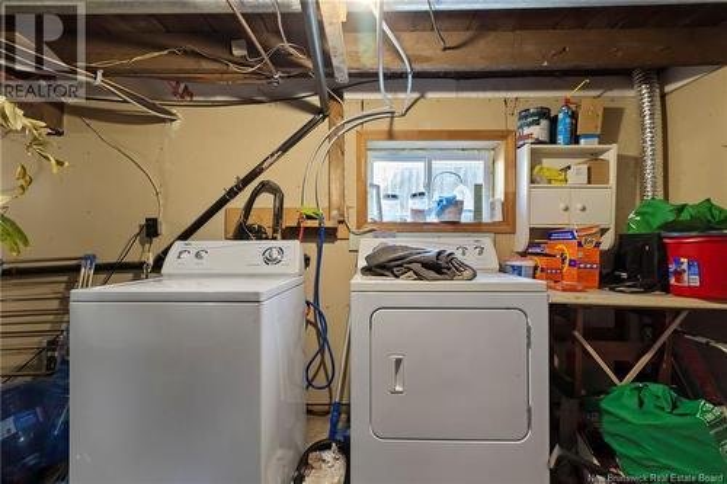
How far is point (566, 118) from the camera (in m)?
2.053
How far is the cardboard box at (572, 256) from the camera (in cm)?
179.5
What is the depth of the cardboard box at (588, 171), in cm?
211.5
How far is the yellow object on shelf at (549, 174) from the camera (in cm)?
213.3
